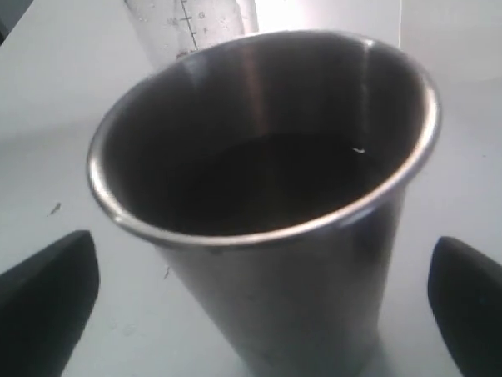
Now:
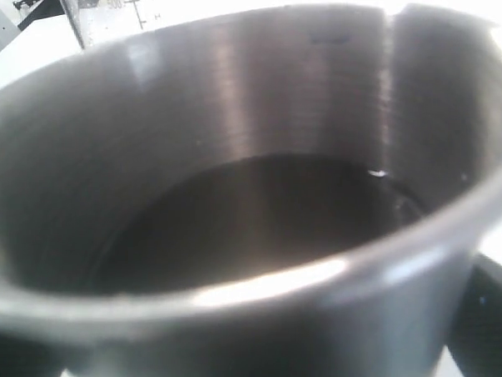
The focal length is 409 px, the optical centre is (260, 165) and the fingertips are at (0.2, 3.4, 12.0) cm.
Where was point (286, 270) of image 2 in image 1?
[295, 225]
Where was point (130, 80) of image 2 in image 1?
[188, 85]
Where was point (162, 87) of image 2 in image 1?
[209, 88]
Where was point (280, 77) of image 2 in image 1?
[292, 82]
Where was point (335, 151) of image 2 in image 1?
[328, 130]
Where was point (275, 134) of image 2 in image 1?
[288, 121]
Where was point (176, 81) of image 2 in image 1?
[216, 85]
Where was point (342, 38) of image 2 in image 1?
[332, 57]
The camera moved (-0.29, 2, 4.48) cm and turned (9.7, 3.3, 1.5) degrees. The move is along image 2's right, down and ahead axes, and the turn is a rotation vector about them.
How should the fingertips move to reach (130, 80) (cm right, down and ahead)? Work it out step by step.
In image 1: (188, 85)
Lens distortion: small
With the camera's turn undone = (188, 85) rotated by (-9.7, -3.3, -1.5) degrees = (164, 157)
Parallax in y = 157 - 80 = 77 px
Pixels from centre = 157 - 165 = -8 px
Depth = (focal length · move down - pixels from centre · move ahead) / parallax = (409 · 2 - (-8) · 4.48) / 77 = (818 - (-35.84)) / 77 = 853.84 / 77 = 11.1 cm
Right of the camera = (x - centre x) · depth / focal length = (130 - 260) · 11.1 / 409 = -3.5 cm
Down from the camera = (y - centre y) · depth / focal length = (80 - 165) · 11.1 / 409 = -2.3 cm
Offset = (right, down, depth) - fingertips = (-3.5, -2.3, 11.1) - (0.2, 3.4, 12.0) = (-3.7, -5.7, -0.9) cm
Would closing now pinch that exact spot? no
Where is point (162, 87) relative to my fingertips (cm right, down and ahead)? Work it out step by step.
In image 1: (209, 88)
Lens distortion: small
With the camera's turn undone = (209, 88) rotated by (-9.7, -3.3, -1.5) degrees = (185, 159)
Parallax in y = 159 - 87 = 72 px
Pixels from centre = 159 - 165 = -6 px
Depth = (focal length · move down - pixels from centre · move ahead) / parallax = (409 · 2 - (-6) · 4.48) / 72 = (818 - (-26.88)) / 72 = 844.88 / 72 = 11.7 cm
Right of the camera = (x - centre x) · depth / focal length = (162 - 260) · 11.7 / 409 = -2.8 cm
Down from the camera = (y - centre y) · depth / focal length = (87 - 165) · 11.7 / 409 = -2.2 cm
Offset = (right, down, depth) - fingertips = (-2.8, -2.2, 11.7) - (0.2, 3.4, 12.0) = (-3.0, -5.6, -0.3) cm
Would closing now pinch that exact spot? no
